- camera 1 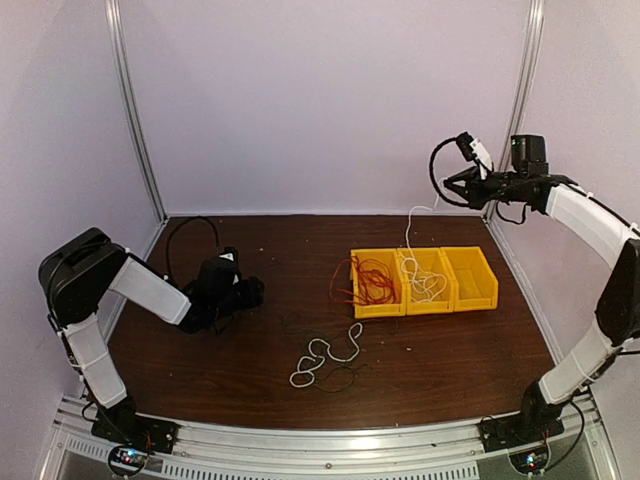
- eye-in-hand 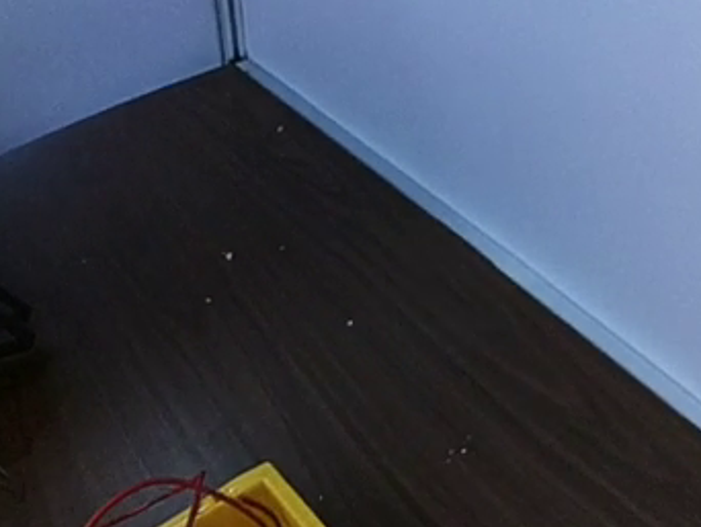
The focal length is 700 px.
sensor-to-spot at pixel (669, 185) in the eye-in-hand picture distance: 16.9 in.
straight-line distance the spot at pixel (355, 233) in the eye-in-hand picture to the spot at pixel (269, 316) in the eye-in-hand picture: 4.8 in.
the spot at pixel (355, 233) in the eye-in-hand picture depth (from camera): 24.7 in.
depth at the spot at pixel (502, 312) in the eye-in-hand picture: 21.4 in.
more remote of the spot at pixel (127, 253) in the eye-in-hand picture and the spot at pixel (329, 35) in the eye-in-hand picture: The spot at pixel (329, 35) in the eye-in-hand picture.
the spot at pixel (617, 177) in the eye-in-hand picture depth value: 18.4 in.
